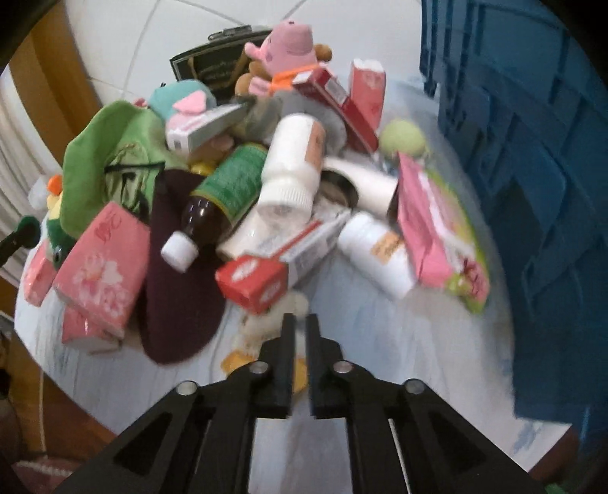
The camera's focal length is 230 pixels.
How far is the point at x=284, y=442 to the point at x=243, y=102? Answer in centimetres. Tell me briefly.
The real-world distance between the point at x=284, y=442 and the point at x=243, y=102 is approximately 31.1 cm.
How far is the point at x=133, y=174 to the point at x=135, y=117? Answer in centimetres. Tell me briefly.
The real-world distance between the point at x=133, y=174 and the point at x=135, y=117 is approximately 7.8 cm.
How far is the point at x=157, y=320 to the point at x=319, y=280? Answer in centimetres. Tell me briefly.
The real-world distance between the point at x=157, y=320 and the point at x=319, y=280 is approximately 13.8 cm.
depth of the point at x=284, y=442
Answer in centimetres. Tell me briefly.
Looking through the camera, the point at x=284, y=442 is about 12.2 cm away.
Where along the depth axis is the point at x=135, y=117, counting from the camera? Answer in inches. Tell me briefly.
The point at x=135, y=117 sits 7.1 in from the camera.
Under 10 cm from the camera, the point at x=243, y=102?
No
